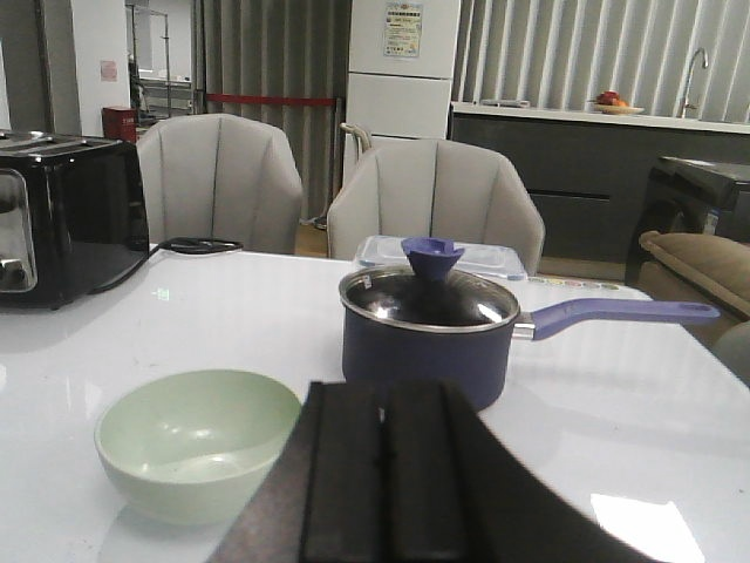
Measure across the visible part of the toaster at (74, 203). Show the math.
Physical span ≈ 21.1 cm
Edges: (74, 136), (74, 298)
Span in pixels = 298 - 136 = 162 px
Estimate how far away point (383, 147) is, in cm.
143.3
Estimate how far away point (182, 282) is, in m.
0.782
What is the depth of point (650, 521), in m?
0.407
